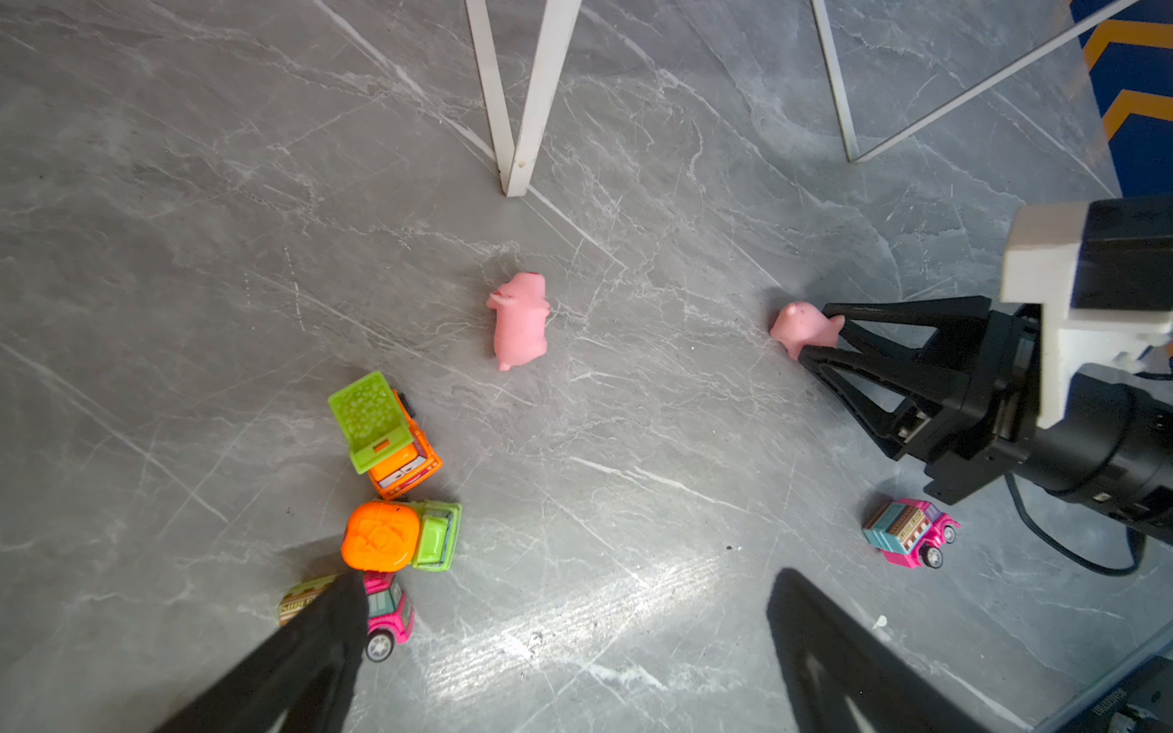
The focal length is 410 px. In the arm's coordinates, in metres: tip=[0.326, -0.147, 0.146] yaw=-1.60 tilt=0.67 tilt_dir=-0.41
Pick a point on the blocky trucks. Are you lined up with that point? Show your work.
Blocky trucks: pixel (393, 469)
Going straight down, the gripper lands at: (496, 499)
Error right in the picture: about -0.050 m
Error up in the picture: about 0.019 m
Picture right, in the arm's axes = (cos(yaw), sin(yaw)) = (cos(-1.60), sin(-1.60)) = (-0.029, -1.000)
Picture up, in the arm's axes = (-sin(yaw), cos(yaw)) = (1.000, -0.029)
Move = error right * picture right + error up * picture up = -0.050 * (-0.029, -1.000) + 0.019 * (1.000, -0.029) = (0.020, 0.049) m
Goal = tip + move = (0.326, -0.147) + (0.020, 0.049) = (0.346, -0.098) m
Length of the move = sqrt(0.020^2 + 0.049^2) = 0.053 m
Lined up (within 0.02 m)? 0.053 >= 0.02, so no
